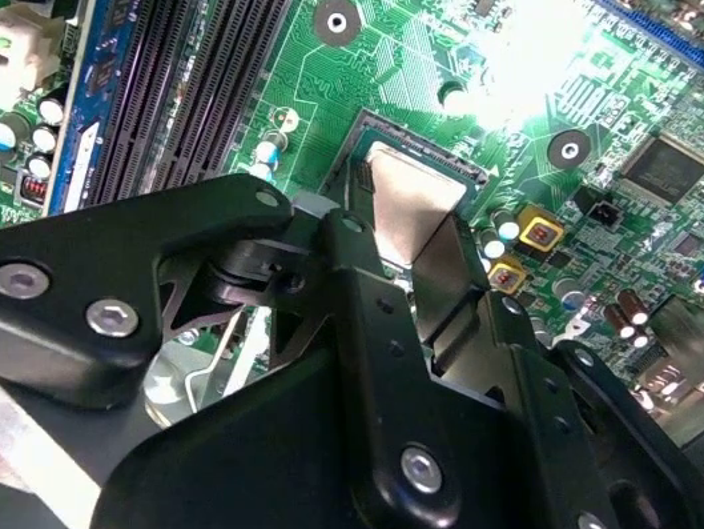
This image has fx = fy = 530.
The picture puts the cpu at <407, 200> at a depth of 15.6 cm.
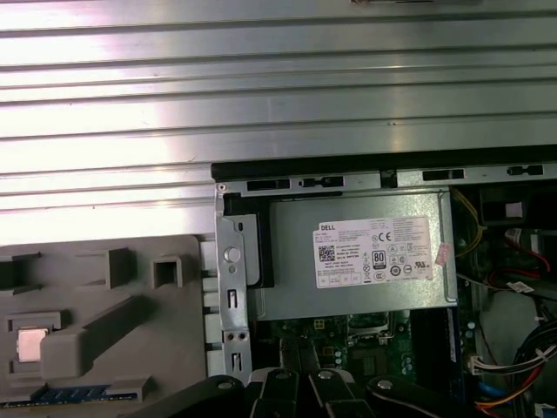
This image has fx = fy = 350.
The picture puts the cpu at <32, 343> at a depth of 35.2 cm.
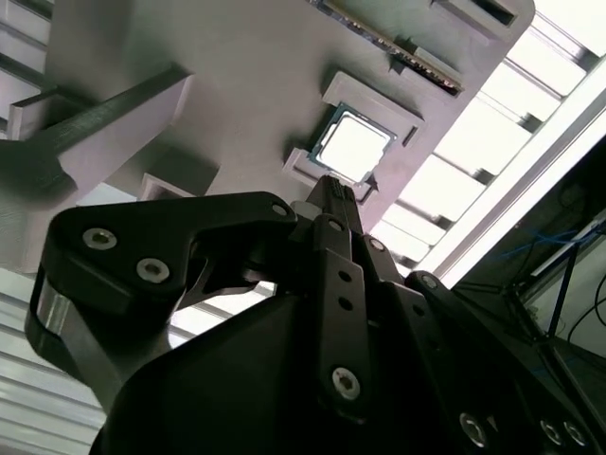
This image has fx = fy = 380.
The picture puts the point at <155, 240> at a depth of 8.3 cm.
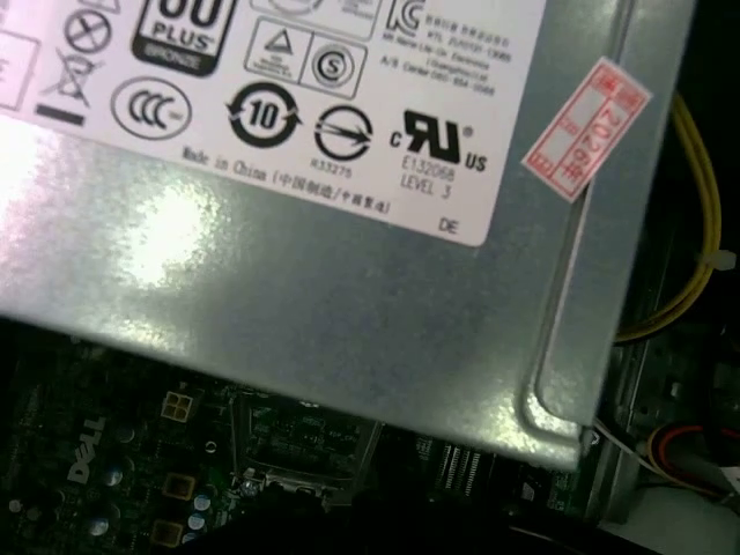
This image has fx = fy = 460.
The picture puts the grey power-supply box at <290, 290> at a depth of 4.6 cm.
